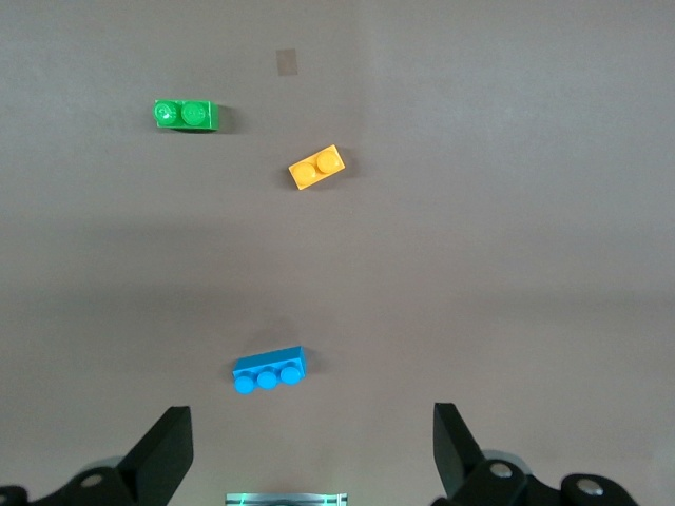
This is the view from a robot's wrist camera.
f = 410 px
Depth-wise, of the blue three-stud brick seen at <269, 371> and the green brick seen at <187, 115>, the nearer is the green brick.
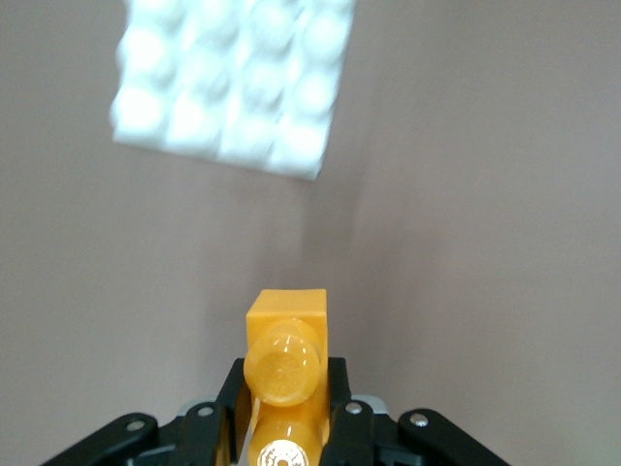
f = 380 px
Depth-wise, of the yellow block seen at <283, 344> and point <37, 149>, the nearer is the yellow block seen at <283, 344>.
